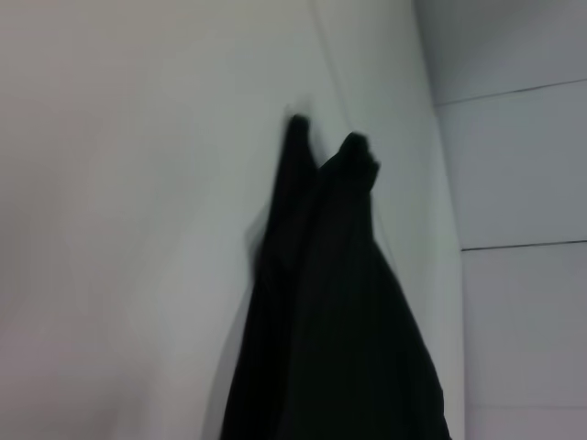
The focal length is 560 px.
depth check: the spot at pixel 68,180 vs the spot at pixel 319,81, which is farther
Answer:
the spot at pixel 319,81
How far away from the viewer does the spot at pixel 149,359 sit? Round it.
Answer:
about 18 cm
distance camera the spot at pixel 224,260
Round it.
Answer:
about 24 cm
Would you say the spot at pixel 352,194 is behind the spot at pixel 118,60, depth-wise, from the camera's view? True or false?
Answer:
true
